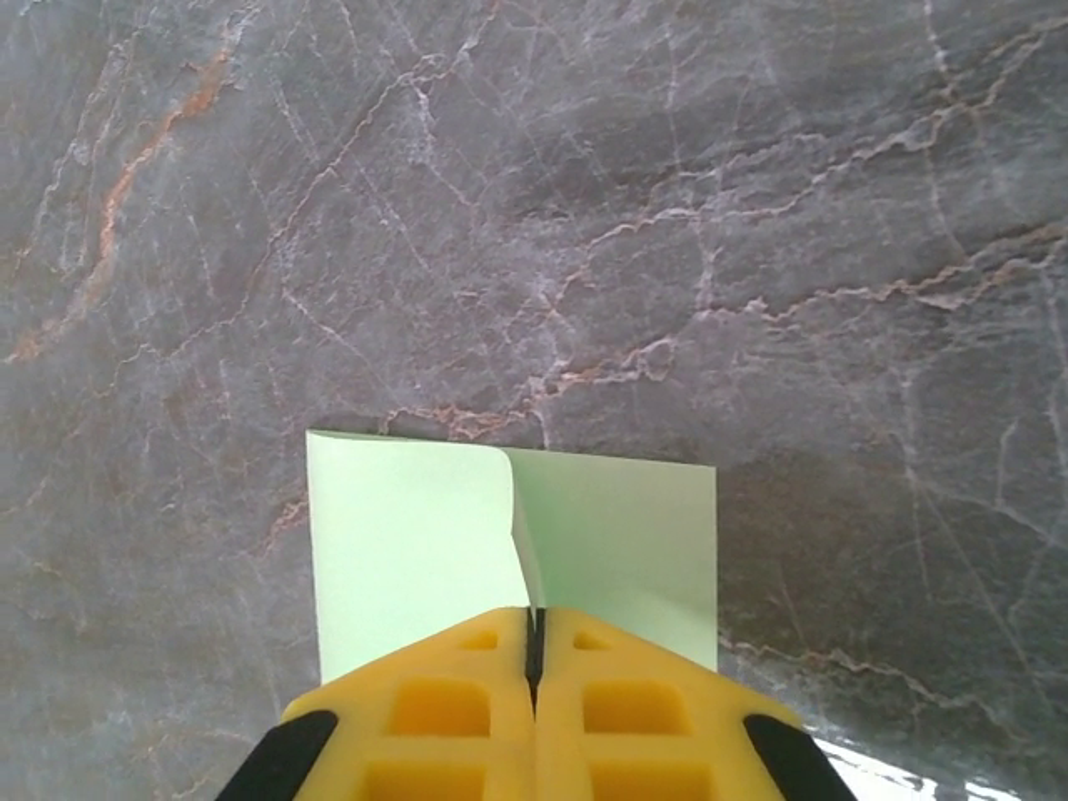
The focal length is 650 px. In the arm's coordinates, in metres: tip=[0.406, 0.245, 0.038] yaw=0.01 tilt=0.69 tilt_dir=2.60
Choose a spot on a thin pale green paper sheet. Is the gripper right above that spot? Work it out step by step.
Thin pale green paper sheet: at (418, 534)
Going straight down, the gripper lands at: (607, 596)
Error right in the picture ≈ -0.042 m
Error up in the picture ≈ 0.003 m
Picture right, in the arm's axes = (cos(yaw), sin(yaw)) = (cos(0.01), sin(0.01)) = (1.000, 0.010)
Picture up, in the arm's axes = (-sin(yaw), cos(yaw)) = (-0.010, 1.000)
Move = error right × picture right + error up × picture up = -0.042 × (1.000, 0.010) + 0.003 × (-0.010, 1.000) = (-0.042, 0.003) m
New position = tip + move = (0.406, 0.245) + (-0.042, 0.003) = (0.364, 0.248) m
Distance to move = √((-0.042)² + 0.003²) = 0.042 m
Lined up (within 0.02 m)? 0.042 ≥ 0.02, so no
